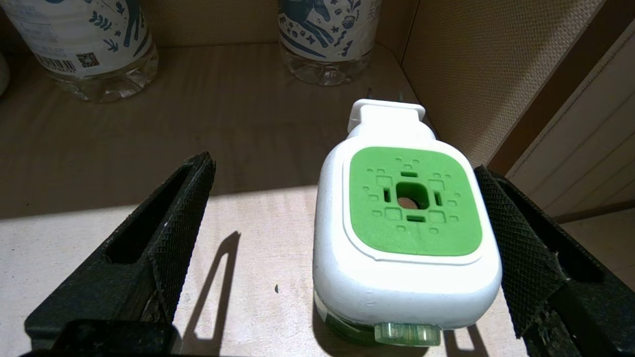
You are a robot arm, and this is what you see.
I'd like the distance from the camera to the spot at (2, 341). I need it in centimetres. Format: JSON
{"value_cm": 12.8}

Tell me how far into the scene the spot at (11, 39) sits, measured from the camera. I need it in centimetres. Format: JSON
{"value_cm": 23.4}

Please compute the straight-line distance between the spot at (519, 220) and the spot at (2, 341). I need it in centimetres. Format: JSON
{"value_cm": 18.7}

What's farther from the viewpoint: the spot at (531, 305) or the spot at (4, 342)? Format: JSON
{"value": "spot at (4, 342)"}

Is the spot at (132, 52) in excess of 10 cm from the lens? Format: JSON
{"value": true}

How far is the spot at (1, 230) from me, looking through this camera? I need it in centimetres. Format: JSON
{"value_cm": 15.7}

